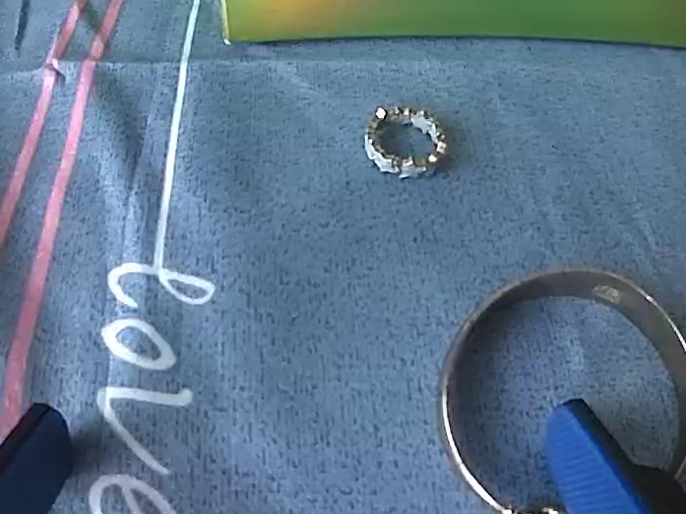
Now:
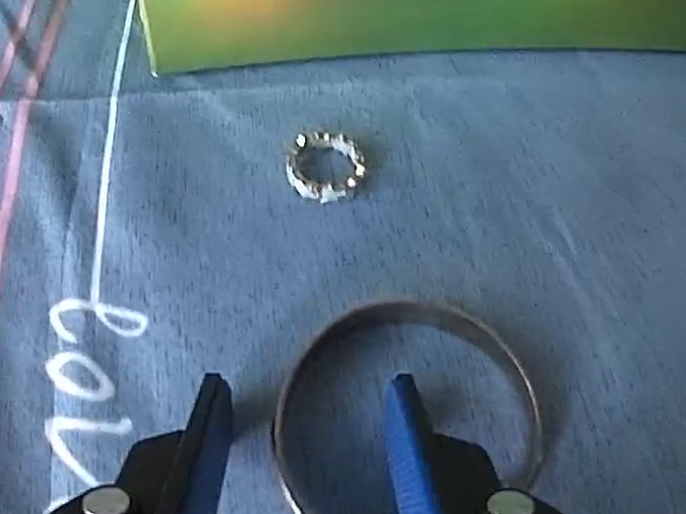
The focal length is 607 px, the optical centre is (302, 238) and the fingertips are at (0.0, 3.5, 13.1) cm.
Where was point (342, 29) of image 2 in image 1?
[421, 8]
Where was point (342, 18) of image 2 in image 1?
out of view
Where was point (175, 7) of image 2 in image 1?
out of view
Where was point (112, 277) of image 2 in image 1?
[178, 242]
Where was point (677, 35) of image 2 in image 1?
out of view
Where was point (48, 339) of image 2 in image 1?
[106, 303]
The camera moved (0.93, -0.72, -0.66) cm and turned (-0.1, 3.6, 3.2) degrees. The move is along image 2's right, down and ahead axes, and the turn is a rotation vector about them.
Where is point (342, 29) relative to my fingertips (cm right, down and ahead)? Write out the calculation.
Match in image 1: (421, 8)
Lens distortion: too large to triangulate
Depth by eye ~ 18.3 cm
Right of the camera ~ 1.2 cm
Down from the camera ~ -6.6 cm
Offset = (right, down, depth) - fingertips = (1.2, -6.6, 18.3) - (0.0, 3.5, 13.1) = (1.2, -10.1, 5.2) cm
Would closing now pinch that exact spot? no
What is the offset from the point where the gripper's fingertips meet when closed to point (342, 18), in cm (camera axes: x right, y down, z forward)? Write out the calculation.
Match in image 1: out of view, so can't triangulate
Depth by eye ~ 18.0 cm
Right of the camera ~ 1.2 cm
Down from the camera ~ -6.9 cm
Offset = (right, down, depth) - fingertips = (1.2, -6.9, 18.0) - (0.0, 3.5, 13.1) = (1.2, -10.4, 4.9) cm
Would closing now pinch that exact spot? no
